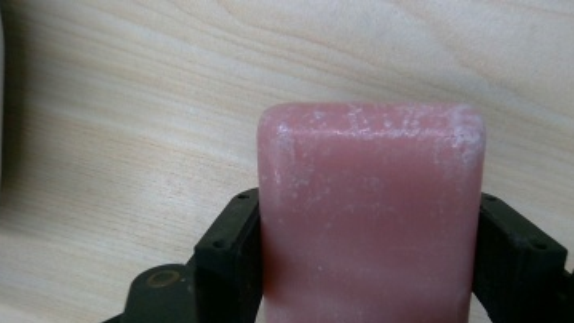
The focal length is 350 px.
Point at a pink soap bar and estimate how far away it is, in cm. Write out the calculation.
Location: (370, 167)
Endpoints: (263, 243), (474, 243)
Apparent span = 474 − 263 = 211 px
Real span ≈ 4.7 cm
Depth = focal length × real span ÷ apparent span = 350 × 4.7 ÷ 211 = 7.8 cm
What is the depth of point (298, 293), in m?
0.078
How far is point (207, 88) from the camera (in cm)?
12.8
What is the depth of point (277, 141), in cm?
7.2
